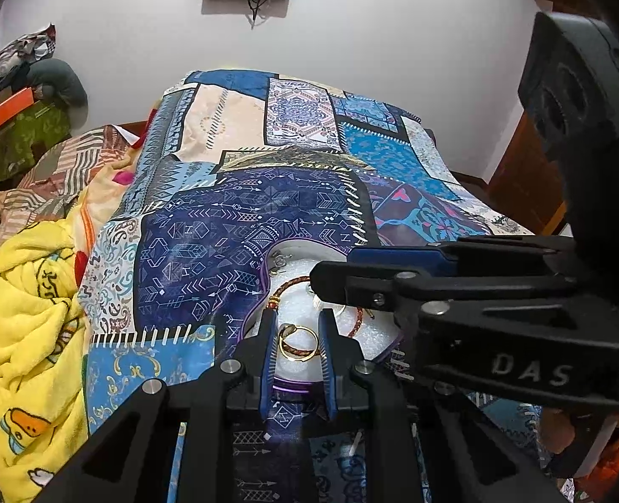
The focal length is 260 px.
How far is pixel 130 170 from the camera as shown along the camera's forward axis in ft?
1.30

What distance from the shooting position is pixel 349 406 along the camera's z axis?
6.2 cm

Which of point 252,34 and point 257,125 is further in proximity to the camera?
point 252,34

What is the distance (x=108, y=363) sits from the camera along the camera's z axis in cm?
15.9

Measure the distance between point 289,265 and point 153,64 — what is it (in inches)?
56.64

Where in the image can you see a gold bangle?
(298, 344)

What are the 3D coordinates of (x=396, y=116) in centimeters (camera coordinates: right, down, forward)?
(26.5, -40.5, 68.0)

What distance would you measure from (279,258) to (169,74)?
4.599ft

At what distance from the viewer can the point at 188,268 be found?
7.10 inches

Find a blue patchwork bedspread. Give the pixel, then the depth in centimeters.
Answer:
[257,182], 24.1 centimeters

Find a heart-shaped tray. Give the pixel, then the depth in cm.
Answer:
[295,371], 12.6 cm

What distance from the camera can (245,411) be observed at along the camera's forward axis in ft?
0.20

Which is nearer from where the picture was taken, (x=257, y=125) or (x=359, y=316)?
(x=359, y=316)

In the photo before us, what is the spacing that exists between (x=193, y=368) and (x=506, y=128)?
247.5 cm

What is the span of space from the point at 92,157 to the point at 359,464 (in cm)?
94.6

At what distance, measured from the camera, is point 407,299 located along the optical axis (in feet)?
0.25

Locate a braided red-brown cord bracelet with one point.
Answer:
(289, 282)

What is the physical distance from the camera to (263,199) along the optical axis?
0.774 feet

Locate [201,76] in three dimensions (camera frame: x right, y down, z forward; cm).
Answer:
(-26.0, -43.0, 49.1)

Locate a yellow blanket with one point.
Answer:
[24, 301]

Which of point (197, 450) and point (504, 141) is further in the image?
point (504, 141)

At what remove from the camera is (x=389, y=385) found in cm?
6.7
